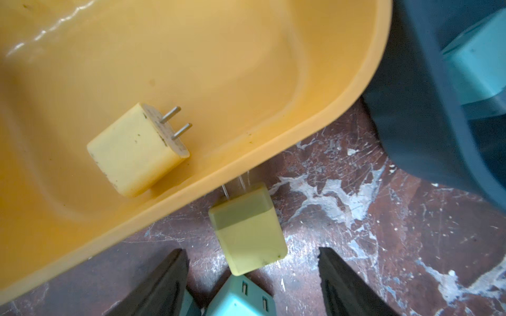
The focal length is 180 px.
From the wrist camera, does the yellow plug located at (x=137, y=149) show up left or right of the gripper? left
where's the yellow bin located at (x=262, y=67) from the tool tip, lateral vertical and depth
(Unit: m) No need to be exact. right: 0.01, then up: 0.08, then forward: 0.08
What up/down adjustment of the end effector, in its own frame, centers it on the yellow plug located at (x=137, y=149) in m? No need to be exact. up: 0.04
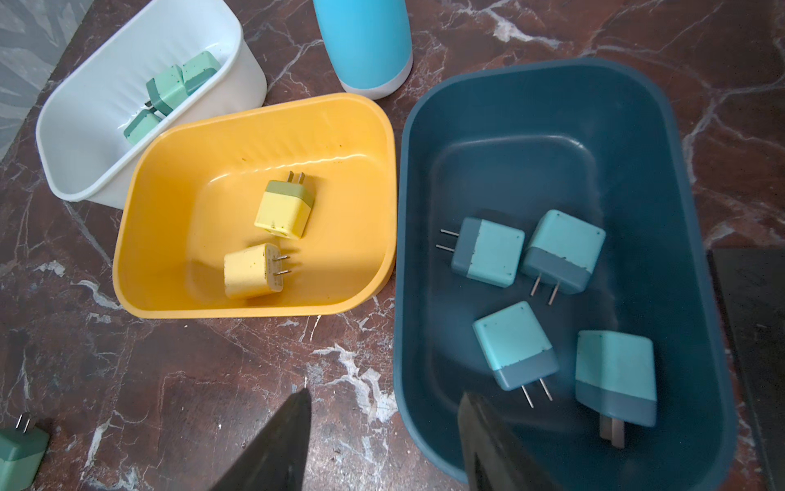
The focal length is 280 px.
From the wrist camera, does the blue bin located at (x=524, y=140) show up left or right of the gripper? right
where's the yellow bin located at (x=205, y=169) from the tool tip, lateral vertical and depth
(Unit: m) No need to be exact. left: 0.19, then up: 0.03, then forward: 0.24
What up/down adjustment of the end effector, in its own frame, centers it on the blue bin located at (x=524, y=140) in m? No need to be exact. up: 0.06
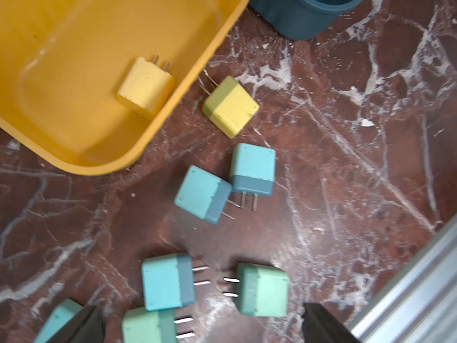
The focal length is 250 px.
From the wrist camera, does the yellow plug located at (x=146, y=87) show up left or right of the gripper? left
where's the yellow box located at (x=231, y=107) from the tool tip, lateral vertical and depth
(Unit: m) No need to be exact. right: 0.03, then up: 0.04, then forward: 0.19
What up/down adjustment of the end effector, in its own frame, centers it on the yellow plug located at (x=146, y=87) in m? No need to be exact. up: 0.05
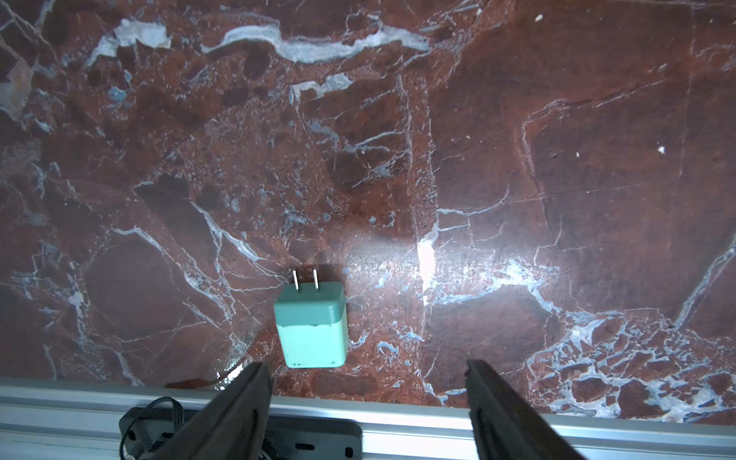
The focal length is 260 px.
From the wrist camera, does the teal blue plastic plug located at (x=310, y=312) show up left or right of the gripper? left
